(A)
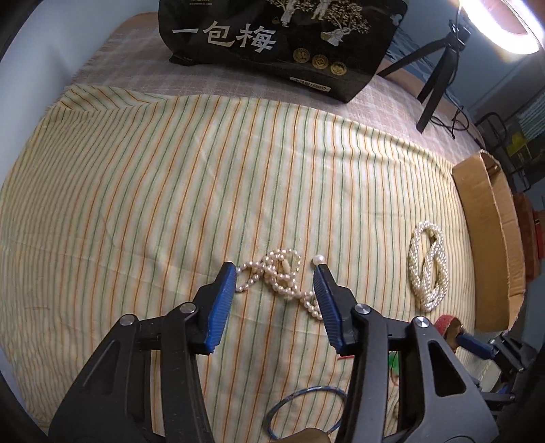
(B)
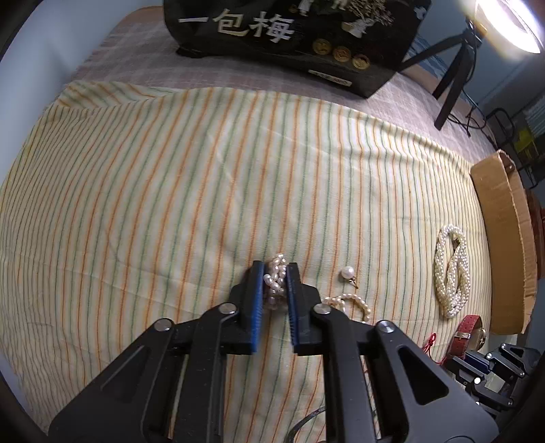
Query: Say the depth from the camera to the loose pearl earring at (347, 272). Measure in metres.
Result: 0.128 metres.
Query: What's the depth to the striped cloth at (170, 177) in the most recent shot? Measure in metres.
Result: 0.123 metres.
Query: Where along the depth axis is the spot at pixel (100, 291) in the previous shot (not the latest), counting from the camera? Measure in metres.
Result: 0.103 metres.
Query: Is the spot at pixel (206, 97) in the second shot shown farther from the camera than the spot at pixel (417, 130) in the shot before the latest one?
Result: No.
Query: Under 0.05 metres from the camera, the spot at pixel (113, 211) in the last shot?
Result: No.
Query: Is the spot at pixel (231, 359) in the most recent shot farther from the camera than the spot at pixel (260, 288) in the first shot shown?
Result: No.
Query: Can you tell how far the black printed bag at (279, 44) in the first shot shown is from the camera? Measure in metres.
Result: 0.158 metres.
